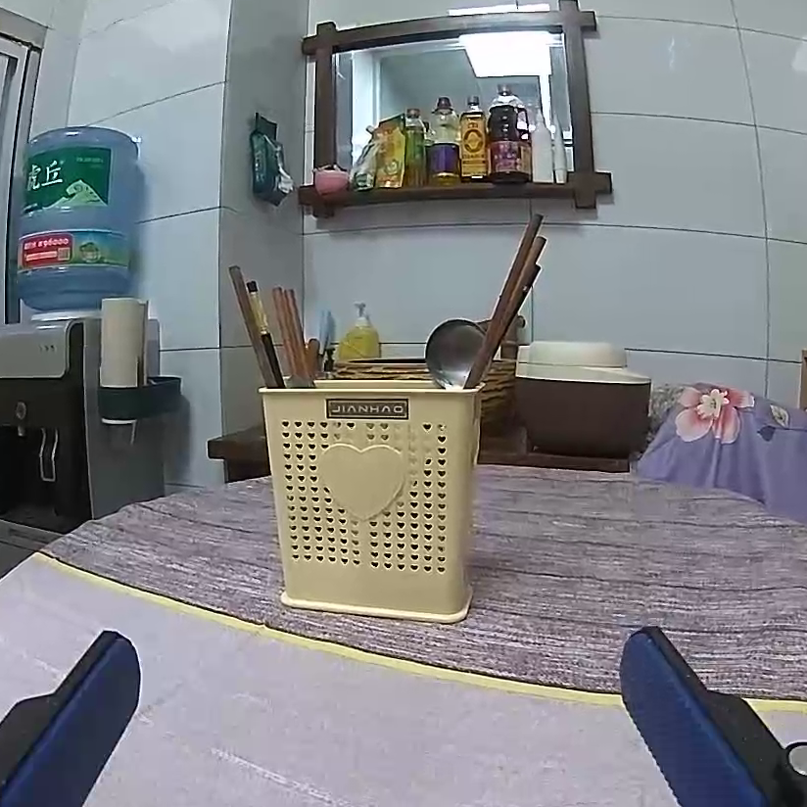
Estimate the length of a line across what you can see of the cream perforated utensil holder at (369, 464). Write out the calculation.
True size ≈ 13.2 cm
Edges: (275, 500), (473, 500)
Apparent size = 473 - 275 = 198 px
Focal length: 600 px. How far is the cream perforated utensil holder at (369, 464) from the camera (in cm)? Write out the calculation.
Depth = focal length × true size / apparent size = 600 × 13.2 / 198 = 40.0 cm
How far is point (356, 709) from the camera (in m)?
0.294
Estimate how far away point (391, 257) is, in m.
1.453
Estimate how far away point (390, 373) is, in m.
1.067
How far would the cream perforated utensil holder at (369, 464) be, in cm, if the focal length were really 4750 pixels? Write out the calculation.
Depth = focal length × true size / apparent size = 4750 × 13.2 / 198 = 316.7 cm
